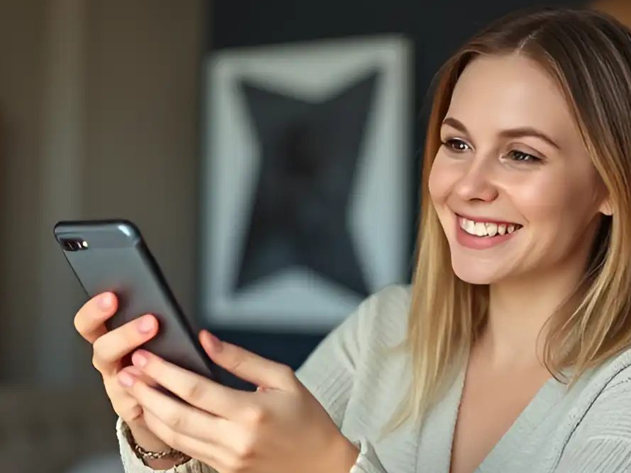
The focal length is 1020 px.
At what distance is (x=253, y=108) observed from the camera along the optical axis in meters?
4.20

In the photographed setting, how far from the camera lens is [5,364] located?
13.7 feet

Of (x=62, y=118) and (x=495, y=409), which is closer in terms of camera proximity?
(x=495, y=409)

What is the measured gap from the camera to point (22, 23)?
4225 mm

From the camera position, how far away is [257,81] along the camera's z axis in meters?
4.20

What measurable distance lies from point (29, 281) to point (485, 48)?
330cm

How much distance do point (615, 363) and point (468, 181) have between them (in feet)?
0.89

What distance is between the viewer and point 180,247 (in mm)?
4526

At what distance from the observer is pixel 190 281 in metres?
4.55

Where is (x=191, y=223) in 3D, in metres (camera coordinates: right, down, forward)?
(-0.55, -0.06, 4.58)

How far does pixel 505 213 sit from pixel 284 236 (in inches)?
116

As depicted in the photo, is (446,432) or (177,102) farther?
(177,102)

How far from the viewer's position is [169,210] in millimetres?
4500

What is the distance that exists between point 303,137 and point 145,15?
990 mm

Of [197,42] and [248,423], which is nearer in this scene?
[248,423]

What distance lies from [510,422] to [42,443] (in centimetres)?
184

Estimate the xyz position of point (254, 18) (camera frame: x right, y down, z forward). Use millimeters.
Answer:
(-256, -914, 4300)

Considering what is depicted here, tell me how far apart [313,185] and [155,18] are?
1.12 metres

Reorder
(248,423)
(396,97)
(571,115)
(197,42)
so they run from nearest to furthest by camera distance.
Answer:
(248,423) → (571,115) → (396,97) → (197,42)

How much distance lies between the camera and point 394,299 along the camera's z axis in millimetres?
1500

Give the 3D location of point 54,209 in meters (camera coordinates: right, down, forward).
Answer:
(-1.08, -0.11, 4.24)

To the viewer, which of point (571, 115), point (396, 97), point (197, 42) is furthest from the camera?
point (197, 42)

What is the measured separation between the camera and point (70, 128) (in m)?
4.24
